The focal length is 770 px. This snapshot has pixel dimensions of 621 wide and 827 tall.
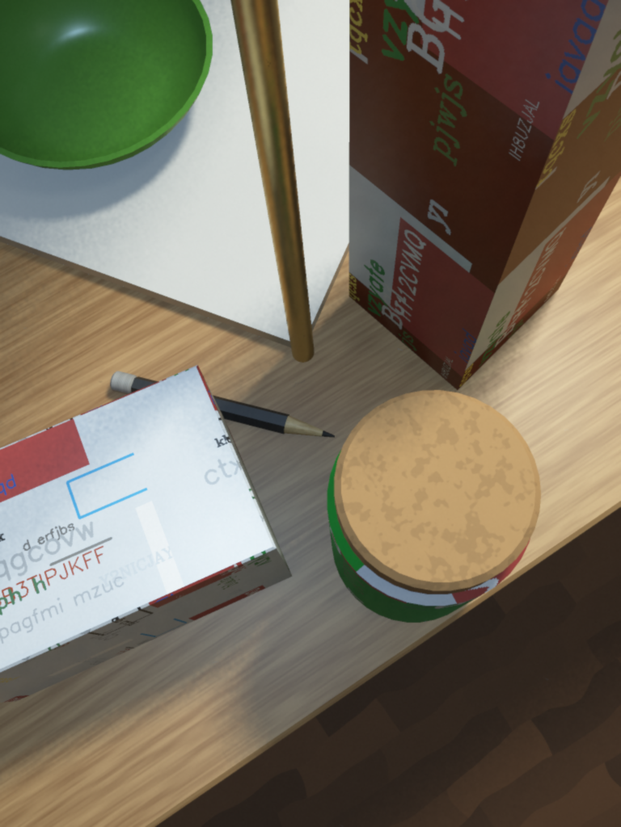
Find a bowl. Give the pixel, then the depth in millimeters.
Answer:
(97, 77), 385 millimeters

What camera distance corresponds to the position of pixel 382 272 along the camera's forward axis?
0.304m

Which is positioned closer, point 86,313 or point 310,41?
point 86,313

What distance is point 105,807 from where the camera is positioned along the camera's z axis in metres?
0.289

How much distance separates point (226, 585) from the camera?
0.265m

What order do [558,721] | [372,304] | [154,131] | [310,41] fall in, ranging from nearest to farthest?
[372,304] → [154,131] → [310,41] → [558,721]

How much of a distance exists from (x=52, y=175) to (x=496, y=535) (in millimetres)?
281

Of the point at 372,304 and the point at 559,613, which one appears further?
the point at 559,613

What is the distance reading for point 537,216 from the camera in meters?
0.217

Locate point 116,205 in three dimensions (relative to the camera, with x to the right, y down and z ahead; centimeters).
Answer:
(-9.2, -9.9, 36.5)

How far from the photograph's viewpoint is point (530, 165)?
190 mm

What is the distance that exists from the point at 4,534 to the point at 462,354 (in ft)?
0.586

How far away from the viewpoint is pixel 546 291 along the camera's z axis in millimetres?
325

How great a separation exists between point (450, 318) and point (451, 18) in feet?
0.417

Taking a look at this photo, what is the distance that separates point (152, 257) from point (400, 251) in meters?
0.131

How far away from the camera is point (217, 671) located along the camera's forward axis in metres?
0.302

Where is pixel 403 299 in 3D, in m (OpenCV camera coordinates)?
(0.037, -0.046, 0.307)

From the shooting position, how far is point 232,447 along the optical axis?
0.253 meters
